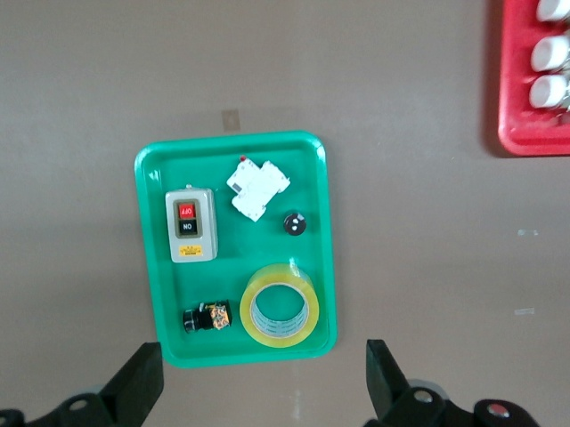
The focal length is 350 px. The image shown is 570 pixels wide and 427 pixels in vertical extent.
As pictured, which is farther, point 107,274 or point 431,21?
point 107,274

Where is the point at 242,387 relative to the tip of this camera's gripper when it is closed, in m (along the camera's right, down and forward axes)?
(-0.061, 0.206, 0.378)

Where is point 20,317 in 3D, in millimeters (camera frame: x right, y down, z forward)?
(-403, 151, 517)

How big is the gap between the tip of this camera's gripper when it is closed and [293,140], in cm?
34.3

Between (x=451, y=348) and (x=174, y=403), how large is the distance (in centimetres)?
44.7

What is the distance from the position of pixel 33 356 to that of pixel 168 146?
391 mm

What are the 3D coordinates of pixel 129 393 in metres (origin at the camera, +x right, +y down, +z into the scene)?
(-0.055, 0.061, 0.119)

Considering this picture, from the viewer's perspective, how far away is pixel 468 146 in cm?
49.6

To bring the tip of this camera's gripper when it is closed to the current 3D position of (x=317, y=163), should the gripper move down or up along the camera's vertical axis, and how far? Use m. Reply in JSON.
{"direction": "up", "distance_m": 0.135}

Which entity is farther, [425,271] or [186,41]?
[425,271]

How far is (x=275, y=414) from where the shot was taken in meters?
0.549

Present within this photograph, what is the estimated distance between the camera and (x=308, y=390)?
0.545 meters

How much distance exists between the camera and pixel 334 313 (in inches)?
19.88

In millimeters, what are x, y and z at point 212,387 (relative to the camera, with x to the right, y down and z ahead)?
(-119, 268, 540)

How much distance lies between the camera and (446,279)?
52.4 cm

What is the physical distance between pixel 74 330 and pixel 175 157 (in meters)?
0.311

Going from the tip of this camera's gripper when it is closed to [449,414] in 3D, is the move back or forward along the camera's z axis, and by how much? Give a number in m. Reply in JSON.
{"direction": "back", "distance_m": 0.065}

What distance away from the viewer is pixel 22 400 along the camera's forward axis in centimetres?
53.5

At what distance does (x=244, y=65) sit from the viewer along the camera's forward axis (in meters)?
0.474

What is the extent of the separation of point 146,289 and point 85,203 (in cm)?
15.3

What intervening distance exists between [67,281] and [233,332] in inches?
10.23

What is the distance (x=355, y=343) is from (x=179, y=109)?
1.429ft

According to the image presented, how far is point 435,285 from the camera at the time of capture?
0.524 meters

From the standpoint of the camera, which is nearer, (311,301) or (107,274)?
(311,301)

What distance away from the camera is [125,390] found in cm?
11.6
